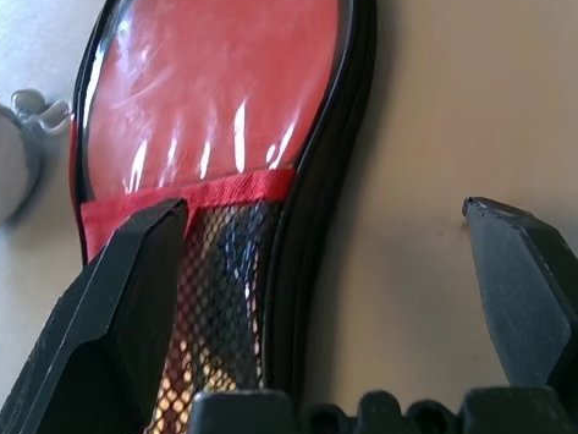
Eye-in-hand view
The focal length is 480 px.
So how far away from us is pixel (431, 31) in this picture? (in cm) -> I'd estimate 17.7 cm.
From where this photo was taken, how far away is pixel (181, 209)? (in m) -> I'd estimate 0.118 m.
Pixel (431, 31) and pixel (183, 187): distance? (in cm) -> About 12.0 cm.
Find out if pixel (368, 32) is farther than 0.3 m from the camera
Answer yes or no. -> No
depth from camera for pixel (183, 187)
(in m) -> 0.208 m from the camera.
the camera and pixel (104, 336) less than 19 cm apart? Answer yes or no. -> Yes
